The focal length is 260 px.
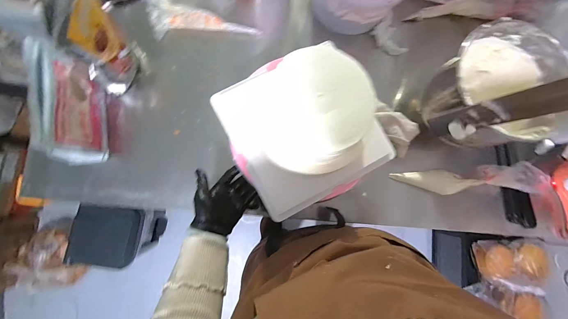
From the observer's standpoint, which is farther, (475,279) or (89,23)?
(475,279)

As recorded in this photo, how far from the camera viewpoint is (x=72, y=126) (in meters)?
0.506

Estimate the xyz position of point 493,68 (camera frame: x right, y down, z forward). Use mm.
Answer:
(447, -195, 560)

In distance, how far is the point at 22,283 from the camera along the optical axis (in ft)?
3.523

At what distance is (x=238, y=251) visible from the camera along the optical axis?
1.244 metres

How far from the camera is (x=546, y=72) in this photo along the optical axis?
51.4 cm

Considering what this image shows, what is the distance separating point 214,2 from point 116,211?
784 mm

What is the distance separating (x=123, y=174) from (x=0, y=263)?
3.291ft

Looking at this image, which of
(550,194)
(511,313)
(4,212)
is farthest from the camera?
(4,212)

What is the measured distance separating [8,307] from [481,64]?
75.30 inches

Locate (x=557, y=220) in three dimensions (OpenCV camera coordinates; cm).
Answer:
(67.6, 15.0, 64.6)

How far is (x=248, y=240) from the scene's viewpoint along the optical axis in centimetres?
127.1

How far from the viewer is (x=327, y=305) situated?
28.6cm

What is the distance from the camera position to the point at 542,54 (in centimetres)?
50.7

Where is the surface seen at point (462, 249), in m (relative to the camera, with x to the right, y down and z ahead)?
(0.755, 0.381, 1.107)

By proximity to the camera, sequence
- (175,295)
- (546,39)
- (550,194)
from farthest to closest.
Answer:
(550,194) → (546,39) → (175,295)

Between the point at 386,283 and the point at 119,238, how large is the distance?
1.011 metres

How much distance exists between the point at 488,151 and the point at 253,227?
981 mm

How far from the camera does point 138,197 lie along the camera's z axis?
0.633 metres

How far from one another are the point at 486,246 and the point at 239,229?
1.043m

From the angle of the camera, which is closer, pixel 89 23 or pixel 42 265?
pixel 89 23

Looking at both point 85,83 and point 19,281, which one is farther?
point 19,281

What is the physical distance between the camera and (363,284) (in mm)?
308
